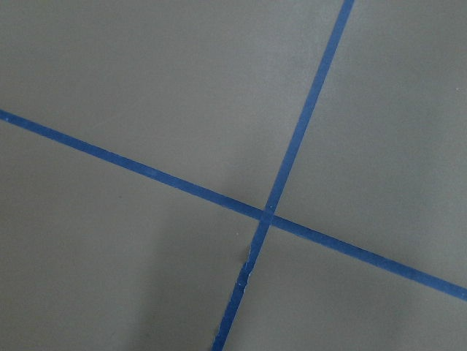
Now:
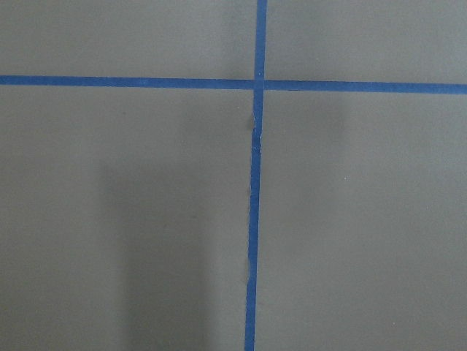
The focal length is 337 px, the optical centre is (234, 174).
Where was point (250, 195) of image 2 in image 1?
[216, 335]
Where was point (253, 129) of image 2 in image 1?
[245, 262]
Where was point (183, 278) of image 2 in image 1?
out of view
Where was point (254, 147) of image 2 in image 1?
[238, 283]
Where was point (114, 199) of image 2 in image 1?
[73, 282]
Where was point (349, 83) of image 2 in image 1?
[363, 251]
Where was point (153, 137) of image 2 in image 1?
[139, 232]
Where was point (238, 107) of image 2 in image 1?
[237, 234]
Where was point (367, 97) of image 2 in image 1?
[379, 274]
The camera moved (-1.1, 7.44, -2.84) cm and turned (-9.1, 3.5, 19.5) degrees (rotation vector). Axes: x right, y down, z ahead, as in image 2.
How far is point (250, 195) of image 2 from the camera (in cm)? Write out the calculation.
In image 1: (216, 335)
Lens distortion: small
Without the rotation = (216, 335) rotated by (9.1, -3.5, -19.5) degrees = (240, 275)
Disparity in y = 275 - 195 = 80 px
Pixels from centre = 275 - 174 = 101 px
Depth = (focal length * move down - pixels from centre * move ahead) / disparity = (337 * 7.44 - 101 * (-2.84)) / 80 = (2507.28 - (-286.84)) / 80 = 2794.12 / 80 = 34.9 cm
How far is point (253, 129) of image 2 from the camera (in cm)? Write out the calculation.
In image 1: (245, 262)
Lens distortion: small
Without the rotation = (245, 262) rotated by (9.1, -3.5, -19.5) degrees = (244, 203)
Disparity in y = 203 - 129 = 74 px
Pixels from centre = 203 - 174 = 29 px
Depth = (focal length * move down - pixels from centre * move ahead) / disparity = (337 * 7.44 - 29 * (-2.84)) / 74 = (2507.28 - (-82.36)) / 74 = 2589.64 / 74 = 35.0 cm
